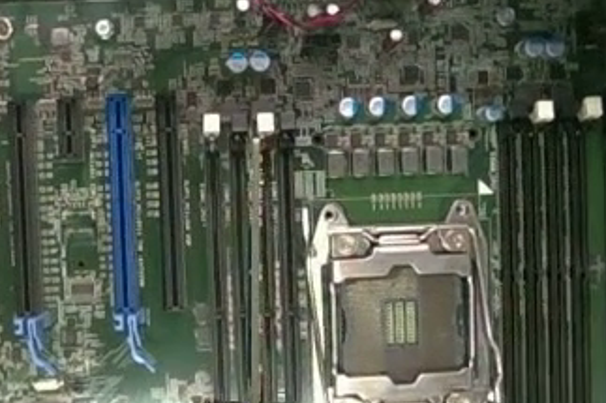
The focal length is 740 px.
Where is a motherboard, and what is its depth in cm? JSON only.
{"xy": [139, 210], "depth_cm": 31.7}
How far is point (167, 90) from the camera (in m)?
0.316
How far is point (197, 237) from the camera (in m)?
0.318
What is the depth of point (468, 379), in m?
0.319
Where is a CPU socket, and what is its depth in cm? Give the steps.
Pixel: (406, 349)
Endpoints: (314, 320), (489, 318)
Apparent size = sqrt((489 - 314)^2 + (320 - 318)^2) = 175 px
True size ≈ 7.6 cm
Depth = focal length * true size / apparent size = 740 * 7.6 / 175 = 32.1 cm
